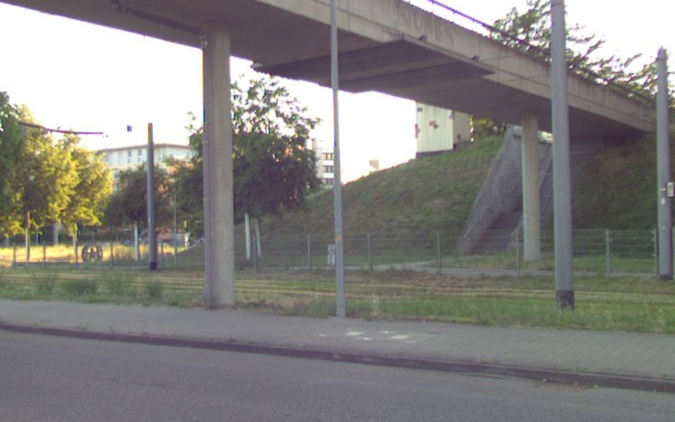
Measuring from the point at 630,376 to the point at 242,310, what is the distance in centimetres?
855

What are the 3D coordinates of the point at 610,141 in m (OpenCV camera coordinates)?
(13.13, -3.28, 41.67)

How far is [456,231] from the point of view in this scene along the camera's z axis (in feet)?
130

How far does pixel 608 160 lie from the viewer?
39.8 m

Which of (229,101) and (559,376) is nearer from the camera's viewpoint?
(559,376)

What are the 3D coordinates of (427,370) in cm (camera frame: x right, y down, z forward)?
(106, 188, 1005)

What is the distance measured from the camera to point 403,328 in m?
13.0

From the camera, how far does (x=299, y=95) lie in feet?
111

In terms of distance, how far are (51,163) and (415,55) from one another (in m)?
38.4

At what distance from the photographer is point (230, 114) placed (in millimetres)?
17392

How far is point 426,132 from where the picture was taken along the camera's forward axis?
48.2 m

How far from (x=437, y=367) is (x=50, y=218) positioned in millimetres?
47226

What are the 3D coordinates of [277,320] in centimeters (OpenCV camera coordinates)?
(-107, 188, 1429)

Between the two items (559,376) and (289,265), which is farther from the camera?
(289,265)

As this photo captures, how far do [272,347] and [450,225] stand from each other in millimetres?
29337

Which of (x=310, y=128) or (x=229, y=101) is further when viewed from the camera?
(x=310, y=128)

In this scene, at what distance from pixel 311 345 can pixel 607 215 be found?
27.4 meters

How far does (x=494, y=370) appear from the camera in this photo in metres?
9.66

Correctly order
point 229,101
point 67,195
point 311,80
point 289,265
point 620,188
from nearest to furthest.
point 229,101, point 311,80, point 289,265, point 620,188, point 67,195

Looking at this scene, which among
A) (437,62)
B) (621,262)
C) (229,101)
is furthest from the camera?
(621,262)

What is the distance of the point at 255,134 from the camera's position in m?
36.3

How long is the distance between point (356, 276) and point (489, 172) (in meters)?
17.1

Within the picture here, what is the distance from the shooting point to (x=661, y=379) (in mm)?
8872
